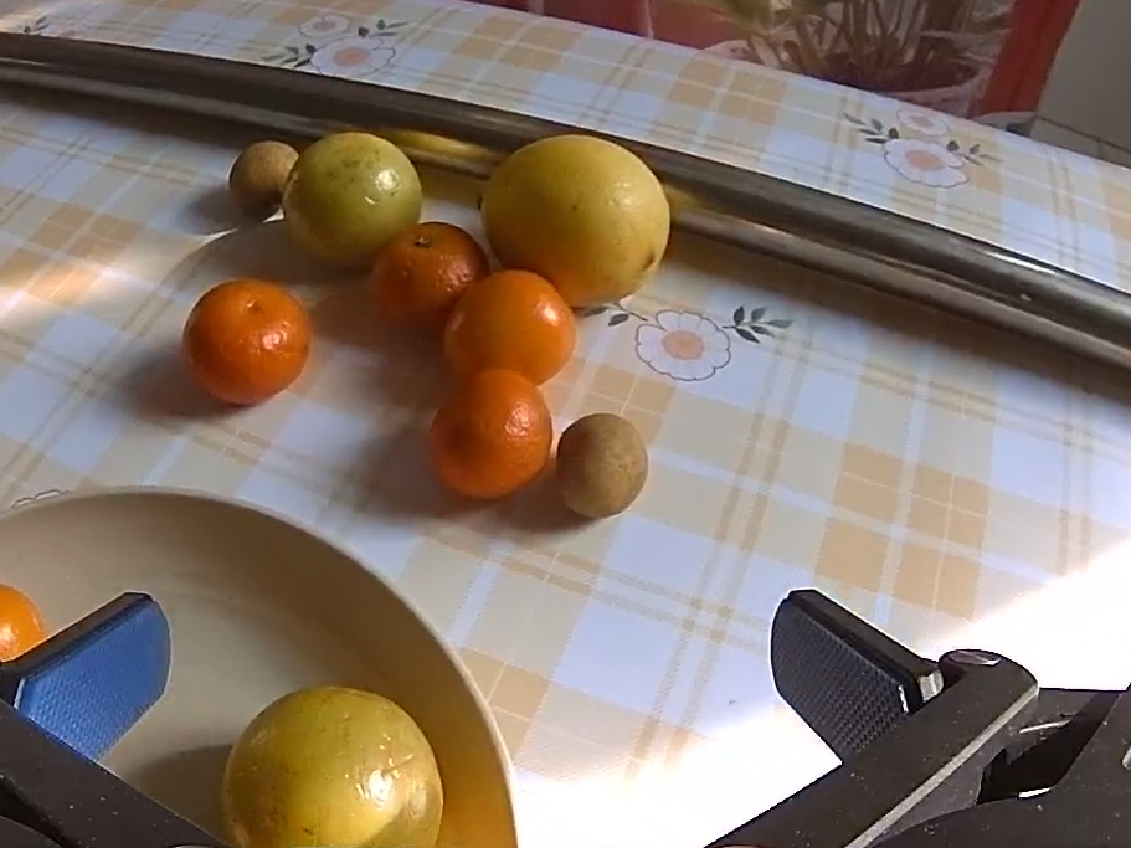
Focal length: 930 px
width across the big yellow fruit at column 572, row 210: 5.9 centimeters.
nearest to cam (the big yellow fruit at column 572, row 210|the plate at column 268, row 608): The plate.
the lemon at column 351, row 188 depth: 30.1 centimeters.
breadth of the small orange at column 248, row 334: 3.9 centimeters.
